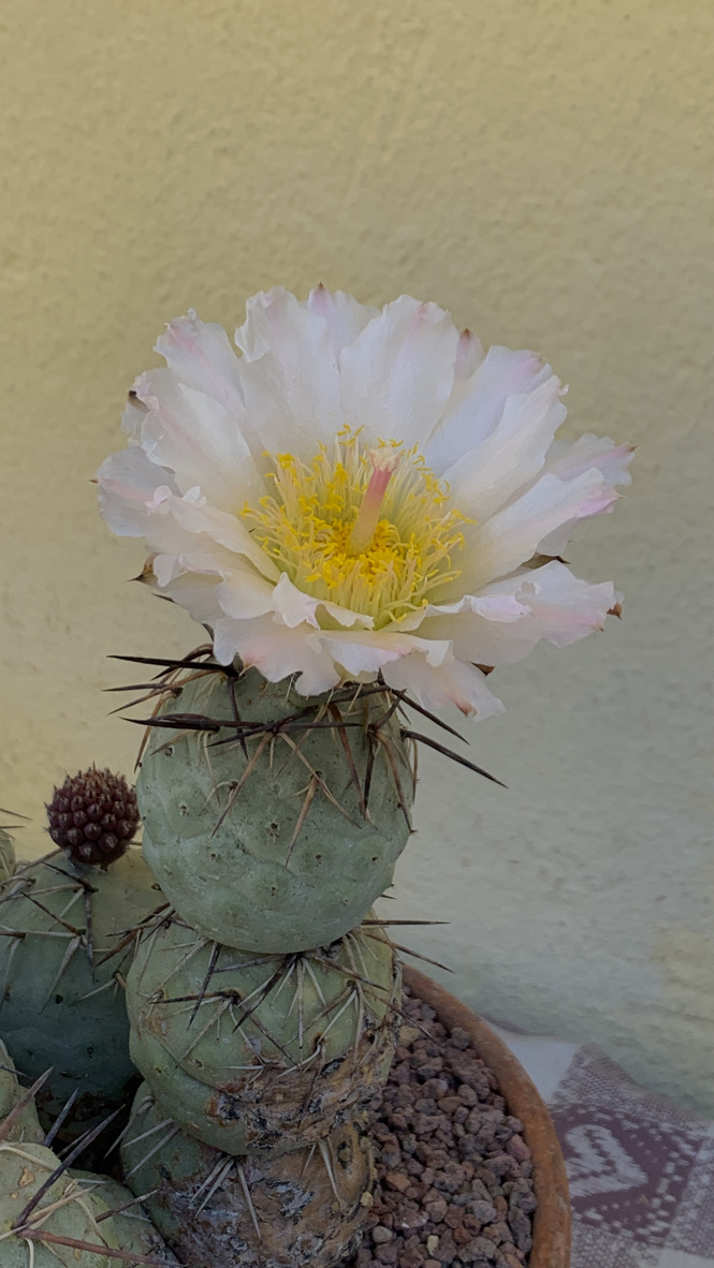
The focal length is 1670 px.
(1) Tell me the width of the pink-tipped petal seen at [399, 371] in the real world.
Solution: 0.017m
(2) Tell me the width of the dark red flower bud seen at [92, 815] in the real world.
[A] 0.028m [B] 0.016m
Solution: B
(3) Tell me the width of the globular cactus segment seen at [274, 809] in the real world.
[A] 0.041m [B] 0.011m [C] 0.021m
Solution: A
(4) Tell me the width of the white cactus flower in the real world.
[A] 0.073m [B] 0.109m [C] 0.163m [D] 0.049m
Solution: A
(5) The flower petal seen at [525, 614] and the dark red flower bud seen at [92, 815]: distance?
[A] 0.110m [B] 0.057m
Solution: A
